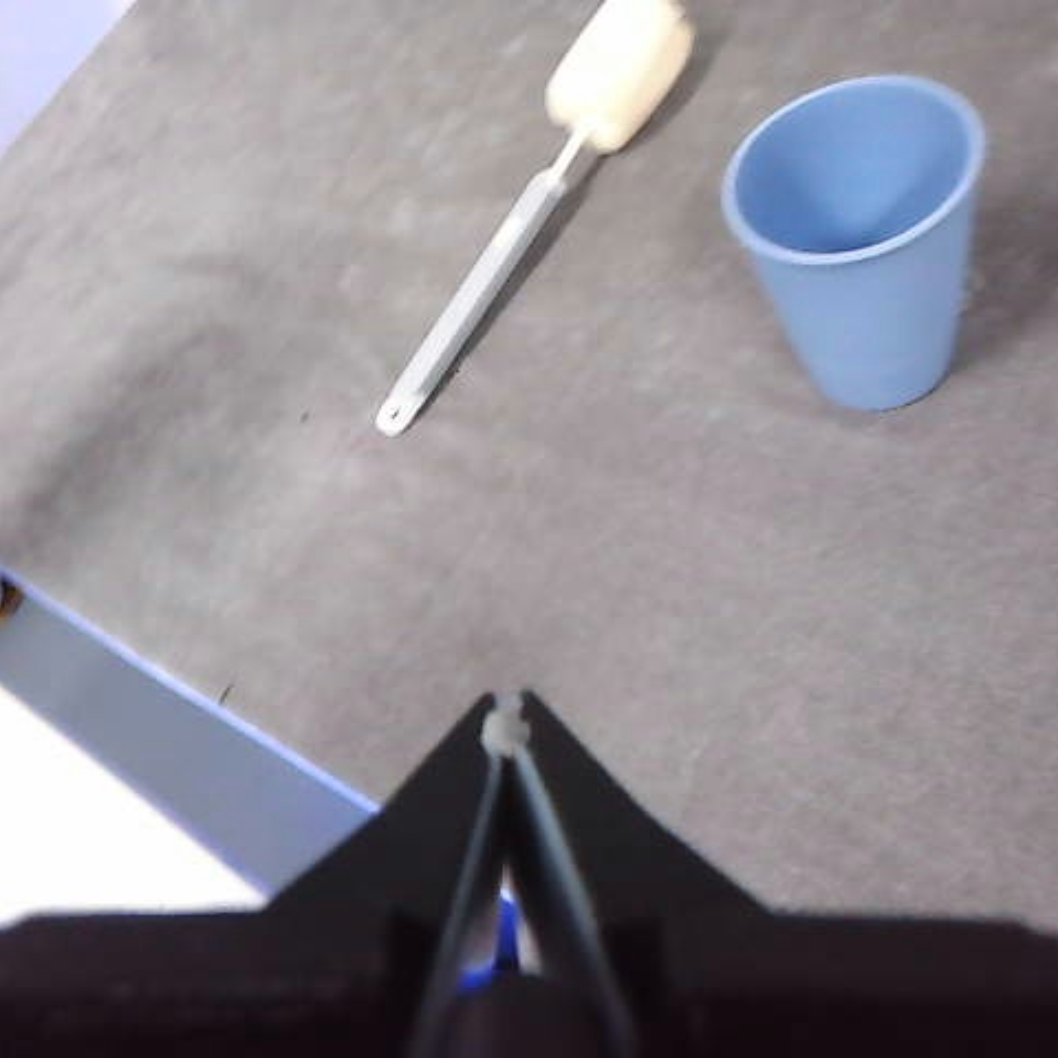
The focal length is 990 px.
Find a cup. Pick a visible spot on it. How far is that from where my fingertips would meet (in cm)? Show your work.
Where the fingertips would meet: at (508, 717), depth ≈ 13.4 cm
Cup: at (851, 188), depth ≈ 36.1 cm
Forward = object depth - fingertip depth = 36.1 - 13.4 = 22.7 cm
Right of the fingertips ≈ 12.4 cm
Down from the fingertips ≈ -14.8 cm
Total distance = √(forward² + right² + down²) = √(22.7² + 12.4² + (-14.8)²) = 29.8 cm
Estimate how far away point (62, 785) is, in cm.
46.8
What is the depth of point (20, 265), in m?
0.718
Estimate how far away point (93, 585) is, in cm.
53.4
